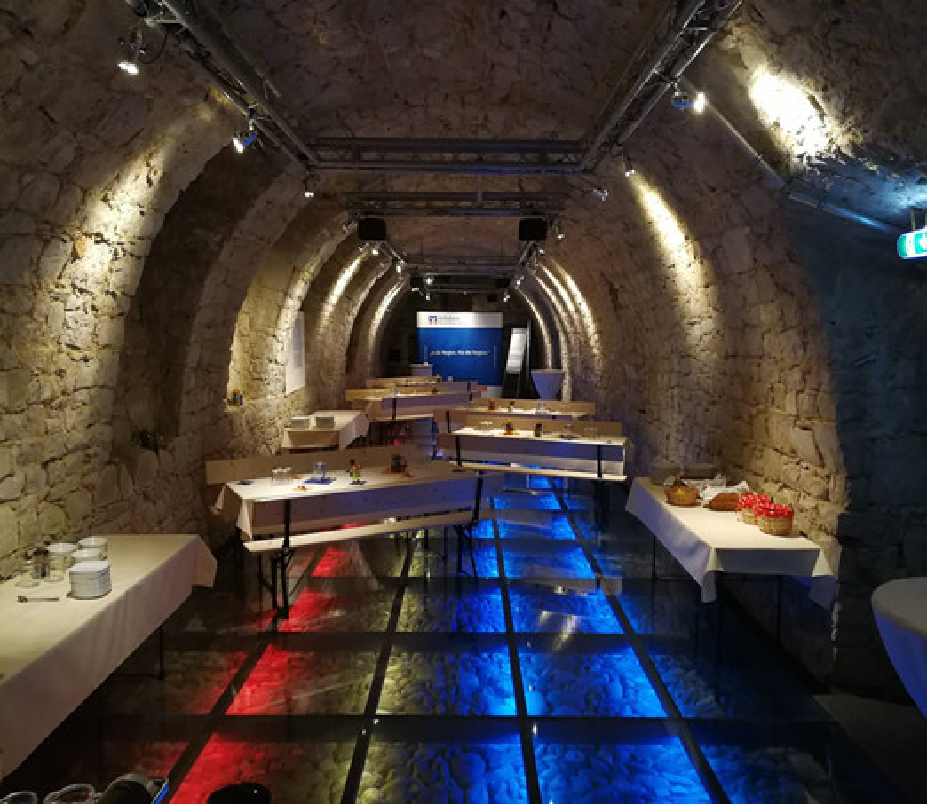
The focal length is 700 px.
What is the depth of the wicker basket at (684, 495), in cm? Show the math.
Opposite edges: (665, 495), (699, 497)
Physical span ≈ 26.1 cm
Span in pixels = √((699 − 665)² + (497 − 495)²) = 34 px
Distance = focal length × physical span ÷ span in pixels = 700 × 26.1 ÷ 34 = 537.4 cm
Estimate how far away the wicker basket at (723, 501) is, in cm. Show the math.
Opposite edges: (707, 501), (738, 502)
Physical span ≈ 23.1 cm
Span in pixels = √((738 − 707)² + (502 − 501)²) = 31 px
Distance = focal length × physical span ÷ span in pixels = 700 × 23.1 ÷ 31 = 521.6 cm
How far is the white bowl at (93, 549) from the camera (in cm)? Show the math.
Opposite edges: (77, 548), (107, 548)
Physical span ≈ 17.3 cm
Span in pixels = 107 − 77 = 30 px
Distance = focal length × physical span ÷ span in pixels = 700 × 17.3 ÷ 30 = 403.7 cm
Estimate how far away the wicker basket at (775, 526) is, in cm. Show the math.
Opposite edges: (757, 526), (793, 526)
Physical span ≈ 23.6 cm
Span in pixels = 793 − 757 = 36 px
Distance = focal length × physical span ÷ span in pixels = 700 × 23.6 ÷ 36 = 458.9 cm
